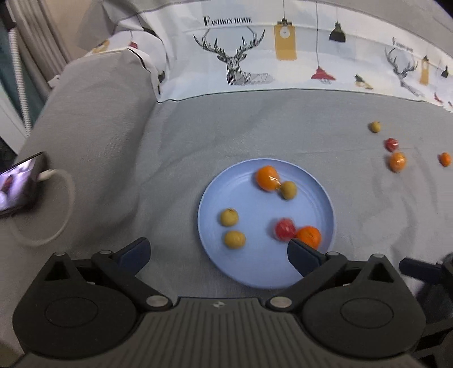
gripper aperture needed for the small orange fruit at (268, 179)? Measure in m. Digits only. 0.035
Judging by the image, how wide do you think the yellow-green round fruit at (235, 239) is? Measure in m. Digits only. 0.029
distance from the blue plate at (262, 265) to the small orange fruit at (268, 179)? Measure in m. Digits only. 0.127
